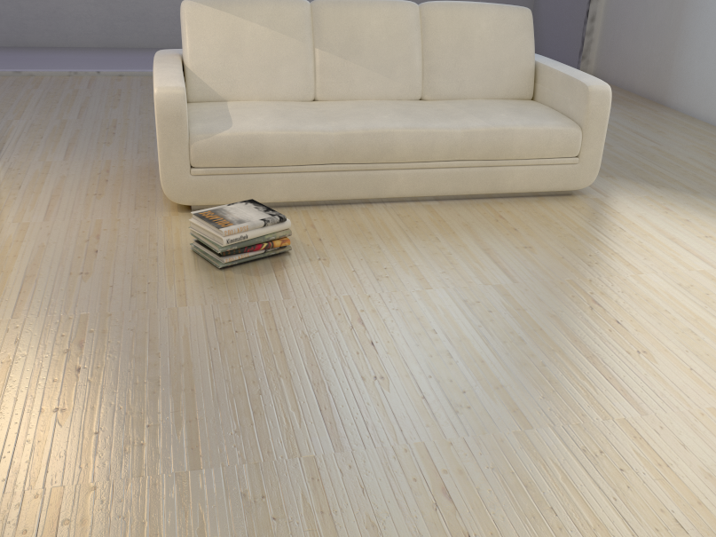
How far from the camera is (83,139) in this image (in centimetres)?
458

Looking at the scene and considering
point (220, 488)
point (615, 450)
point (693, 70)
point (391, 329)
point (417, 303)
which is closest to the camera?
point (220, 488)

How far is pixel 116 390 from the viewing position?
7.41 ft

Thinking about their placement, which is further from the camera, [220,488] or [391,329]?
[391,329]

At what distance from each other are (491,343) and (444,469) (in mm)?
699

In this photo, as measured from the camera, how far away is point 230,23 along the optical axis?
12.8 feet

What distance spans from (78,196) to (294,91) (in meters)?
1.17

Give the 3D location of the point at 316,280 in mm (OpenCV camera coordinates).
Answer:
(-157, 44, 2982)

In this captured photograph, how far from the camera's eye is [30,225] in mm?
3373

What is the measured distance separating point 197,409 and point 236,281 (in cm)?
83

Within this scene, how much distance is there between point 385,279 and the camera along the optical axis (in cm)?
301

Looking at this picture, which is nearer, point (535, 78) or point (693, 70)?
point (535, 78)

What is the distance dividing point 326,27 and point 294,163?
86 cm

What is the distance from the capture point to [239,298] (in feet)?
9.24

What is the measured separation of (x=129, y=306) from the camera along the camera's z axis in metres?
2.73

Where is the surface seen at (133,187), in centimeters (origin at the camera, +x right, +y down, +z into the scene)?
(-109, -39, 386)

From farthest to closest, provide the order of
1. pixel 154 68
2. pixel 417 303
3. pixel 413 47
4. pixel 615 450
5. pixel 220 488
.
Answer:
pixel 413 47 → pixel 154 68 → pixel 417 303 → pixel 615 450 → pixel 220 488

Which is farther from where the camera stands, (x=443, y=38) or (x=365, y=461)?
(x=443, y=38)

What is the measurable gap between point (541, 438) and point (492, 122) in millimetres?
2057

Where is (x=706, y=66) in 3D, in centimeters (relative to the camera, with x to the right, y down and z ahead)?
(251, -146, 564)

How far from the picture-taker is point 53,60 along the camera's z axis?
257 inches

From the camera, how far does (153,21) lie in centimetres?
722

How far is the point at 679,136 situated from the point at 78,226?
12.8 ft
